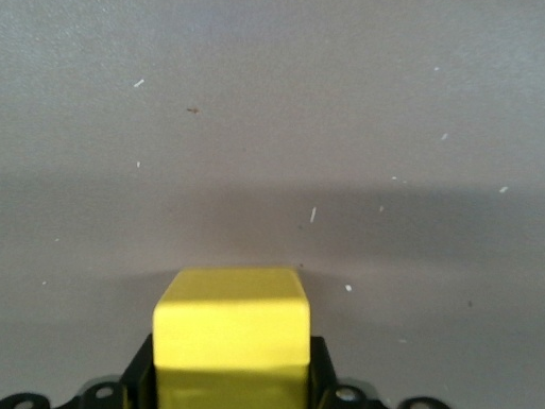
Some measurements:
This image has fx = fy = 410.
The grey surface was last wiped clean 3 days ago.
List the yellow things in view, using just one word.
Block
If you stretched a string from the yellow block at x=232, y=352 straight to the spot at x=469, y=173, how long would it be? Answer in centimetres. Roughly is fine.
About 12 centimeters.
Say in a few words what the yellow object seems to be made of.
Plastic or painted wood
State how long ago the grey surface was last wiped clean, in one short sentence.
It was last wiped clean 3 days ago.
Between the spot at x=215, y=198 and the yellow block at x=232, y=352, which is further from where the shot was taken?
The spot at x=215, y=198.
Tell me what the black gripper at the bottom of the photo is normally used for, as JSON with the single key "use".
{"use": "grasping and holding objects"}
